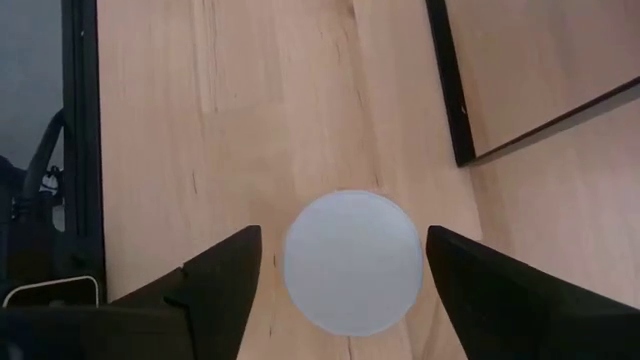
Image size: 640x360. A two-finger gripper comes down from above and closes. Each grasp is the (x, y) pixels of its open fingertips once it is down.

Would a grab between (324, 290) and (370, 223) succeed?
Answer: No

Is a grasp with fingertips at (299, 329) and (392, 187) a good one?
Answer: Yes

